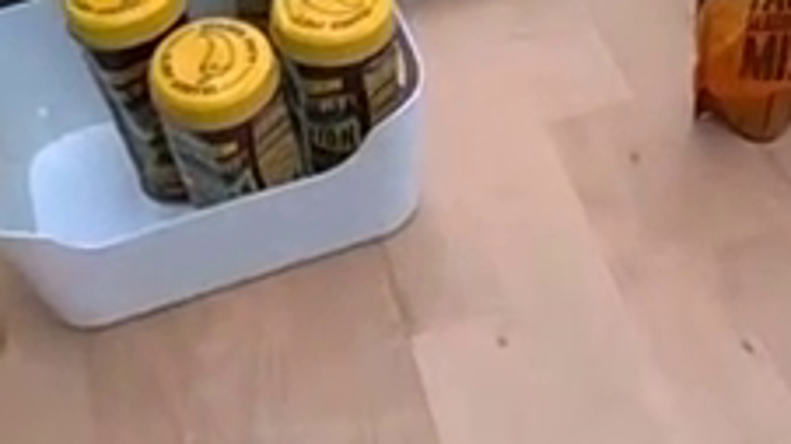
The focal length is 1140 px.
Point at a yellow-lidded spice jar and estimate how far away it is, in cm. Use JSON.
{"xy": [218, 99], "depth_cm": 43.0}
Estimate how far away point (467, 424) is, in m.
0.468
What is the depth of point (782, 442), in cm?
44.7
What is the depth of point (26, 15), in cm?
52.4
